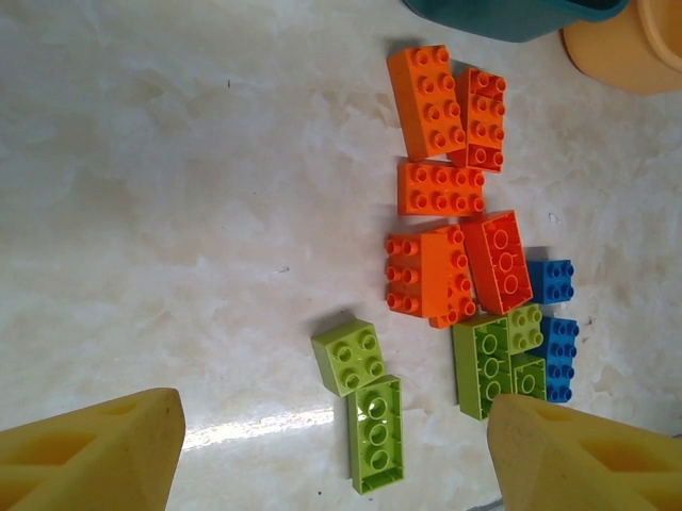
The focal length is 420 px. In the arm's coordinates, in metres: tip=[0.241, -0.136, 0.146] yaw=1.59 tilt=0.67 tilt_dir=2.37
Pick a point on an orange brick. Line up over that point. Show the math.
Orange brick: at (422, 80)
Where the gripper would land: (205, 326)
Error right in the picture ≈ 0.117 m
Error up in the picture ≈ 0.139 m
Picture right, in the arm's axes = (cos(yaw), sin(yaw)) = (cos(1.59), sin(1.59)) = (-0.019, 1.000)
Picture up, in the arm's axes = (-sin(yaw), cos(yaw)) = (-1.000, -0.019)
Move = error right · picture right + error up · picture up = 0.117 · (-0.019, 1.000) + 0.139 · (-1.000, -0.019) = (-0.141, 0.114) m
Goal = tip + move = (0.241, -0.136) + (-0.141, 0.114) = (0.100, -0.022) m
Distance to move = √((-0.141)² + 0.114²) = 0.181 m
Lined up already (within 0.02 m)? 0.181 ≥ 0.02, so no
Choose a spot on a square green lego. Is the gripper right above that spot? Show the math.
Square green lego: at (348, 357)
Where the gripper would land: (205, 326)
Error right in the picture ≈ 0.071 m
Error up in the picture ≈ -0.018 m
Picture right, in the arm's axes = (cos(yaw), sin(yaw)) = (cos(1.59), sin(1.59)) = (-0.019, 1.000)
Picture up, in the arm's axes = (-sin(yaw), cos(yaw)) = (-1.000, -0.019)
Move = error right · picture right + error up · picture up = 0.071 · (-0.019, 1.000) + (-0.018) · (-1.000, -0.019) = (0.017, 0.071) m
Goal = tip + move = (0.241, -0.136) + (0.017, 0.071) = (0.258, -0.065) m
Distance to move = √(0.017² + 0.071²) = 0.073 m
Lined up (within 0.02 m)? 0.073 ≥ 0.02, so no
